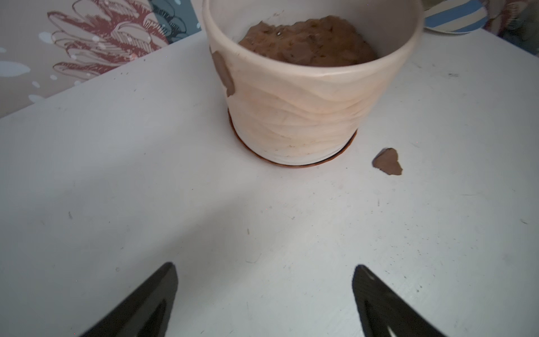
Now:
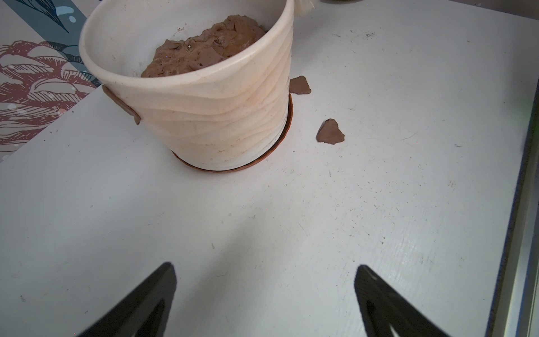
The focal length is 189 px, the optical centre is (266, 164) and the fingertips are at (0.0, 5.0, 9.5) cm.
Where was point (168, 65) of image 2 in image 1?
[260, 47]
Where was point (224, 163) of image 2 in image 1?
[284, 157]
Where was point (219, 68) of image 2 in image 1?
[343, 72]
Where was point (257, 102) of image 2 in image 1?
[351, 113]
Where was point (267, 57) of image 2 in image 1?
[385, 75]
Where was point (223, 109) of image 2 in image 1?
[322, 110]
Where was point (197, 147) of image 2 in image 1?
[272, 135]
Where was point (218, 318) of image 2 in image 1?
[238, 301]
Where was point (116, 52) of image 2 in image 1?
[221, 19]
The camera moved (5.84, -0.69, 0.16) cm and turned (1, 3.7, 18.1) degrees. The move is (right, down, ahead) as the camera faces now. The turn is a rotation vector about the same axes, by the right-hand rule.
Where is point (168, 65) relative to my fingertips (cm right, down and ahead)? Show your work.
Match in image 1: (260, 47)
Lens distortion: small
With the camera's turn undone = (260, 47) rotated by (-1, -3.7, -18.1) degrees = (212, 60)
Parallax in x = 212 - 168 = 44 px
Pixels from centre = 212 - 266 = -54 px
Depth = (focal length * move right - pixels from centre * move ahead) / parallax = (189 * 5.84 - (-54) * 0.16) / 44 = (1103.76 - (-8.64)) / 44 = 1112.4 / 44 = 25.3 cm
Right of the camera: about -13.1 cm
Down from the camera: about -12.3 cm
Offset = (right, down, depth) - fingertips = (-13.1, -12.3, 25.3) - (0.0, 5.0, 9.5) = (-13.1, -17.3, 15.8) cm
If I closed now, would that point be between the fingertips? no
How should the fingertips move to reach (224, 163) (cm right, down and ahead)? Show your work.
Match in image 1: (284, 157)
Lens distortion: small
With the camera's turn undone = (284, 157) rotated by (-1, -3.7, -18.1) degrees = (269, 157)
Parallax in x = 269 - 224 = 45 px
Pixels from centre = 269 - 266 = 3 px
Depth = (focal length * move right - pixels from centre * move ahead) / parallax = (189 * 5.84 - 3 * 0.16) / 45 = (1103.76 - 0.48) / 45 = 1103.28 / 45 = 24.5 cm
Right of the camera = (x - centre x) * depth / focal length = (224 - 266) * 24.5 / 189 = -5.4 cm
Down from the camera = (y - centre y) * depth / focal length = (163 - 164) * 24.5 / 189 = -0.1 cm
Offset = (right, down, depth) - fingertips = (-5.4, -0.1, 24.5) - (0.0, 5.0, 9.5) = (-5.4, -5.1, 15.0) cm
If I closed now, would that point be between the fingertips? no
